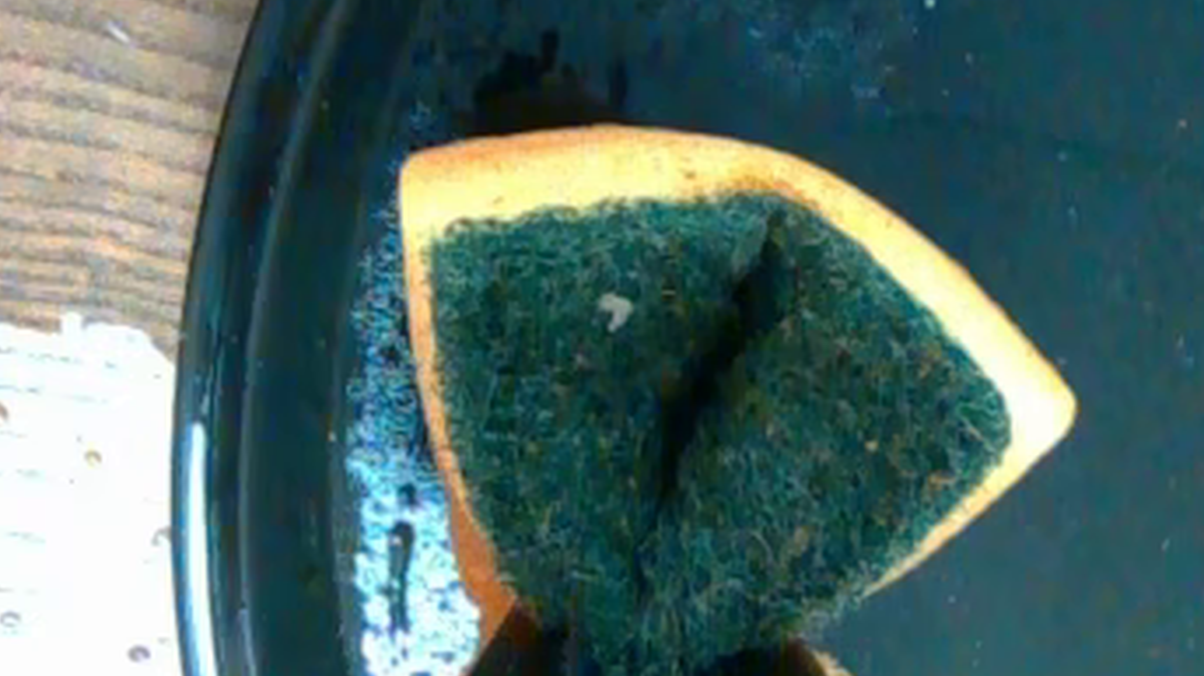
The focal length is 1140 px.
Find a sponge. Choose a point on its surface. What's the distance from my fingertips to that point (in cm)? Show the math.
Where the fingertips would meet: at (631, 608), depth ≈ 9.5 cm
Sponge: at (747, 401), depth ≈ 8.9 cm
Forward = object depth − fingertip depth = 8.9 − 9.5 = -0.6 cm
Right of the fingertips ≈ 0.9 cm
Down from the fingertips ≈ -1.8 cm
Total distance = √(forward² + right² + down²) = √((-0.6)² + 0.9² + (-1.8)²) = 2.1 cm
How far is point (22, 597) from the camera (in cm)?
14.5
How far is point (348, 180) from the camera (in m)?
0.137
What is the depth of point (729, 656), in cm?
7.8
